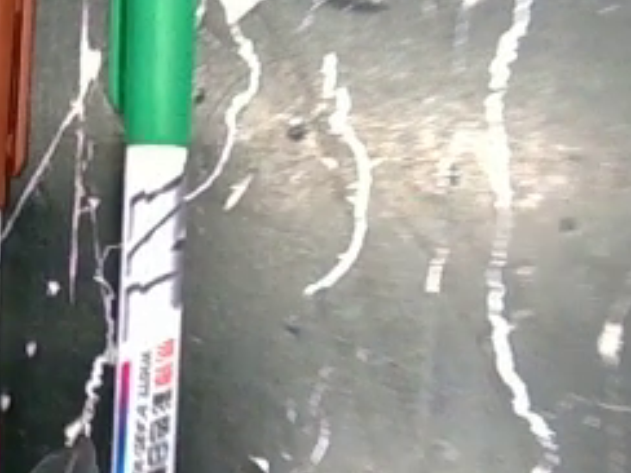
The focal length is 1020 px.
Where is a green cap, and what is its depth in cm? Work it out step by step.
Location: (148, 45)
Opposite edges: (112, 6), (194, 10)
Size in pixels = sqrt((194 - 112)^2 + (10 - 6)^2) = 82 px
True size ≈ 1.3 cm
Distance from the camera = focal length * true size / size in pixels = 1020 * 1.3 / 82 = 16.2 cm
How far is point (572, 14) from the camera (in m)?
0.170
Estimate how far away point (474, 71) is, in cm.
17.1
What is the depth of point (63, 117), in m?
0.171
